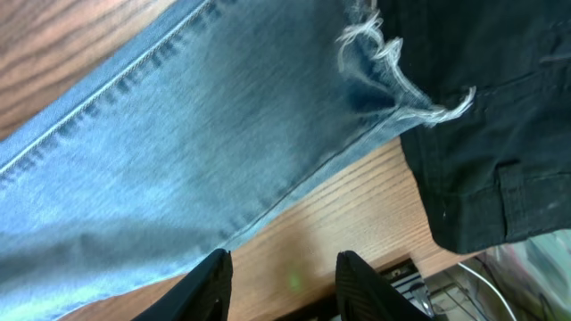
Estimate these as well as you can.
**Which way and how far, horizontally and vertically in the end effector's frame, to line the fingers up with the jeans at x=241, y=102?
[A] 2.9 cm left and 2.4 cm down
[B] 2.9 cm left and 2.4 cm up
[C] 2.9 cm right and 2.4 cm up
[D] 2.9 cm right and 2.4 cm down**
B

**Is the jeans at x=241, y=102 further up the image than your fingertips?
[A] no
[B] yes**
B

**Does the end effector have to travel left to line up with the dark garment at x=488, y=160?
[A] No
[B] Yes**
A

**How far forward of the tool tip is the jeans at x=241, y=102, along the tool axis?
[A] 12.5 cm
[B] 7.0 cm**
A

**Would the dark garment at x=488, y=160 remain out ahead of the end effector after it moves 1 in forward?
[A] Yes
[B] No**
A

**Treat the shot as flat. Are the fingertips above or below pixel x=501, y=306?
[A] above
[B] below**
A

